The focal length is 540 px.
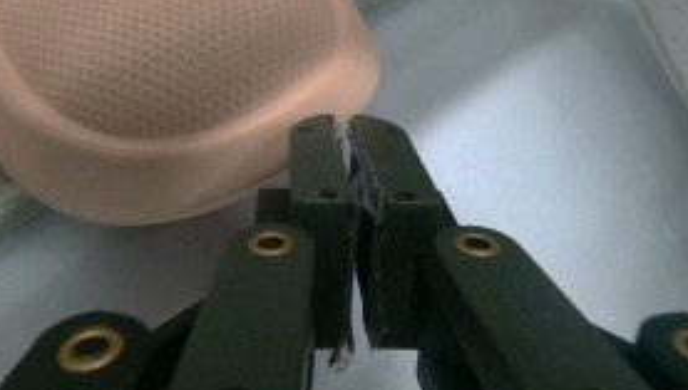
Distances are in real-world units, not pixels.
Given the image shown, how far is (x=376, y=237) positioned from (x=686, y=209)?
109 millimetres

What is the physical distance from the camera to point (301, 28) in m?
0.111

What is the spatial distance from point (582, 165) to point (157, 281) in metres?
0.116

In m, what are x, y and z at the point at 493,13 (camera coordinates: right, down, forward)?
(0.049, -0.060, 0.178)

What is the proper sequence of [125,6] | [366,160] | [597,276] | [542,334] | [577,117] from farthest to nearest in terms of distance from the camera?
1. [577,117]
2. [597,276]
3. [125,6]
4. [366,160]
5. [542,334]

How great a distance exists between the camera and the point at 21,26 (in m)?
0.101

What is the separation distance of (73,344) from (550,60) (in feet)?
0.516

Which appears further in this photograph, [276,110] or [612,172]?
[612,172]

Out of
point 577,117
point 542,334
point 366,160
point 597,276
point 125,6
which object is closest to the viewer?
point 542,334

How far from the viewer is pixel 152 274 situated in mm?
122

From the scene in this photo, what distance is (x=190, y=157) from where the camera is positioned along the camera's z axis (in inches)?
3.76

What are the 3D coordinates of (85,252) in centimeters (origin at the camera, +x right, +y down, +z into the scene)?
(-6.0, 1.3, 12.2)

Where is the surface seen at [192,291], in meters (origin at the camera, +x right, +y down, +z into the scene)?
(-0.035, 0.022, 0.122)

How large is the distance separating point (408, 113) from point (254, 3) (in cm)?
5.5

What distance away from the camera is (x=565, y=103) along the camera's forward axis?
16.3cm

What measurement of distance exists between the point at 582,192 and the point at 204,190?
0.335ft

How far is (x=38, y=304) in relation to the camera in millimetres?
116

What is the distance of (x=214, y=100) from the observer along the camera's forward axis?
101 mm

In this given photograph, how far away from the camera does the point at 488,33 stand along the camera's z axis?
173 millimetres

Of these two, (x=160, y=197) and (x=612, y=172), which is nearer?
(x=160, y=197)

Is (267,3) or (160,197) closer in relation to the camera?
(160,197)

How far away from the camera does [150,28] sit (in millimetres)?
114

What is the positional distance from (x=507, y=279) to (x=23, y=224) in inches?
4.31
